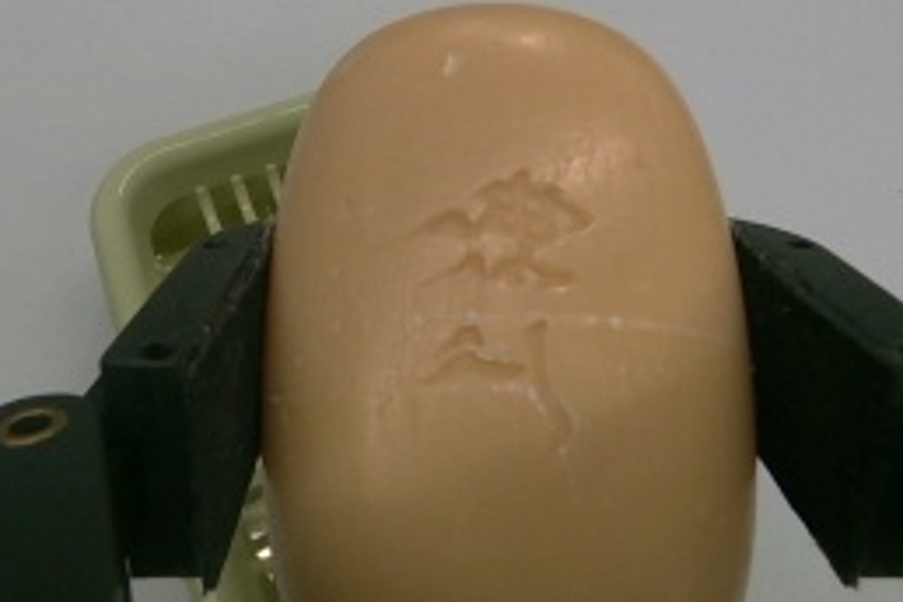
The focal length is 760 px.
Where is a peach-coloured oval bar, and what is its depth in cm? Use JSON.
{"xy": [512, 446], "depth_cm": 7.2}
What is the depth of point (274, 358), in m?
0.08
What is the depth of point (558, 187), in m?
0.08
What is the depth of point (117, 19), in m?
0.23
